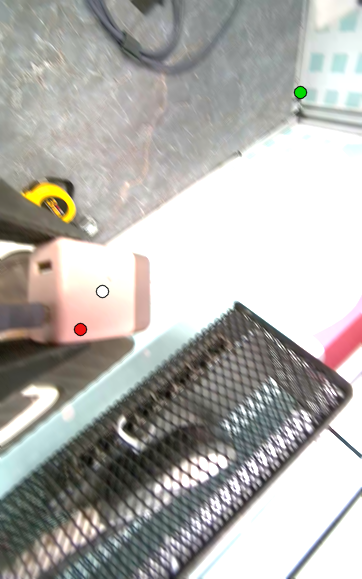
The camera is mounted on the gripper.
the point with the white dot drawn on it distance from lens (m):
0.09
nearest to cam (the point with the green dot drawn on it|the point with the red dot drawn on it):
point with the red dot drawn on it
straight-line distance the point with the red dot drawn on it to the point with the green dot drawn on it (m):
0.69
